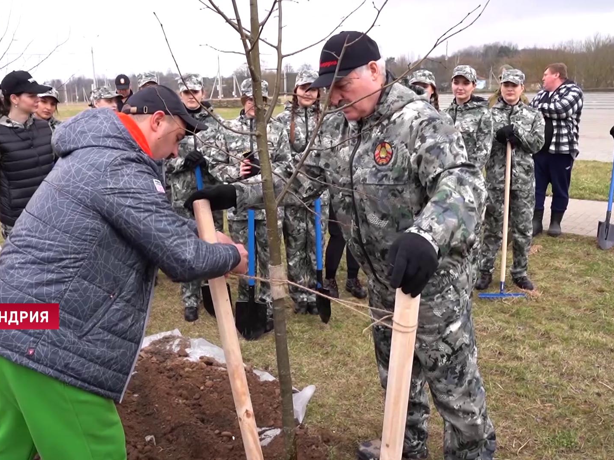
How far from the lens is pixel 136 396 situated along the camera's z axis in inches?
146

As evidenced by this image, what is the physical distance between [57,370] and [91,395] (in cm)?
19

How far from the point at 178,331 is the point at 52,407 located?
283 centimetres

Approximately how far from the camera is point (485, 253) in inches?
239

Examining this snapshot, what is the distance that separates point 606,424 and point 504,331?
1436mm

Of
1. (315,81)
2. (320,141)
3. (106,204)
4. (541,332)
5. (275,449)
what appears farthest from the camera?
(541,332)

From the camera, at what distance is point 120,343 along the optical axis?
2.10 metres

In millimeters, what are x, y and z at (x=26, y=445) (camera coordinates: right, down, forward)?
(-1184, 911, 2349)

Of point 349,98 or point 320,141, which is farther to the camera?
point 320,141

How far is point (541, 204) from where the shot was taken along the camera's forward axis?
27.7 feet

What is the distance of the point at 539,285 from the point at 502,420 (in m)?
2.96

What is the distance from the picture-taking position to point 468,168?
86.8 inches

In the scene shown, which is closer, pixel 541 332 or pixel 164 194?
pixel 164 194

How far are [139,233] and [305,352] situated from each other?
2920 millimetres

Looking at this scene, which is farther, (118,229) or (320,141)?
(320,141)

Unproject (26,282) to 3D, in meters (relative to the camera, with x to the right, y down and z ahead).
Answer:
(-0.98, 0.19, 1.95)

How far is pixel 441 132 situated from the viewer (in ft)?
7.48

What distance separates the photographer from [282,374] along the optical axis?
2.54 metres

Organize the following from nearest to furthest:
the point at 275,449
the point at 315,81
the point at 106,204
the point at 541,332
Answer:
the point at 106,204 → the point at 315,81 → the point at 275,449 → the point at 541,332

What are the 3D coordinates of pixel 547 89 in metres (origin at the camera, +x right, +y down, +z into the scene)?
(3.27, -1.92, 7.54)

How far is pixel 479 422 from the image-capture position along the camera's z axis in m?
2.60

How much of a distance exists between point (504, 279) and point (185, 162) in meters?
3.52

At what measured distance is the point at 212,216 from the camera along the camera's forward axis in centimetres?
248
